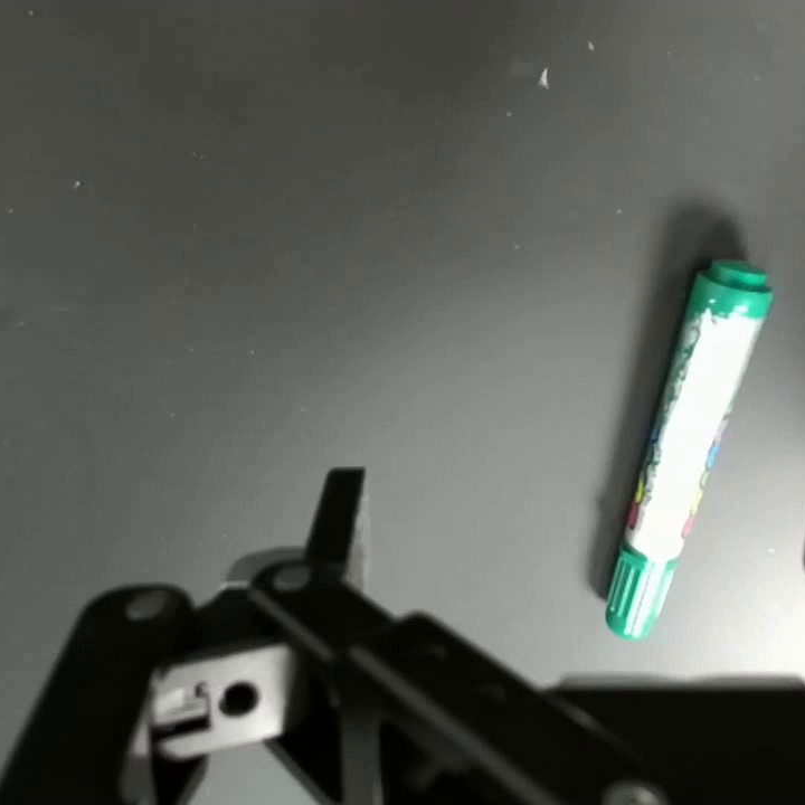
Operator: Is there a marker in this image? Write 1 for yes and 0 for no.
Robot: 1
